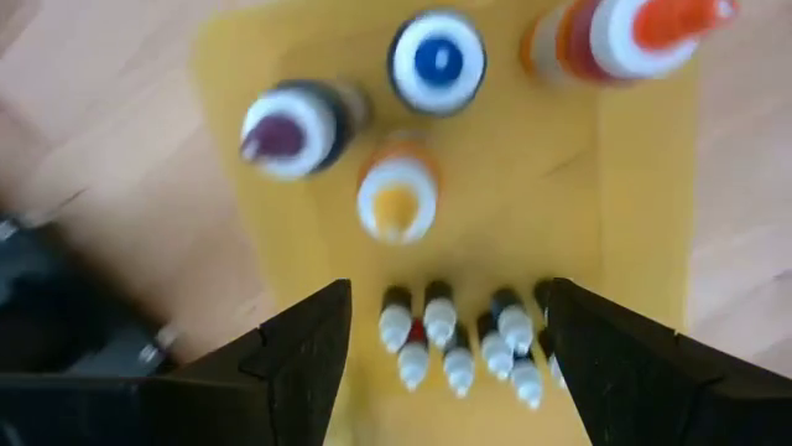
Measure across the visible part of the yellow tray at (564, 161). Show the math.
Actual span ≈ 26.2 cm
Edges: (246, 223), (688, 223)
Span in pixels = 688 − 246 = 442 px
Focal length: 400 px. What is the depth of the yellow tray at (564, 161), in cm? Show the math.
Distance = focal length × actual span ÷ span in pixels = 400 × 26.2 ÷ 442 = 23.7 cm
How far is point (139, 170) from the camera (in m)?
0.232
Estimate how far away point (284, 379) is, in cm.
6.1
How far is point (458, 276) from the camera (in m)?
0.248
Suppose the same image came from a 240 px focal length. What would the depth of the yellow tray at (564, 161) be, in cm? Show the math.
Distance = focal length × actual span ÷ span in pixels = 240 × 26.2 ÷ 442 = 14.2 cm
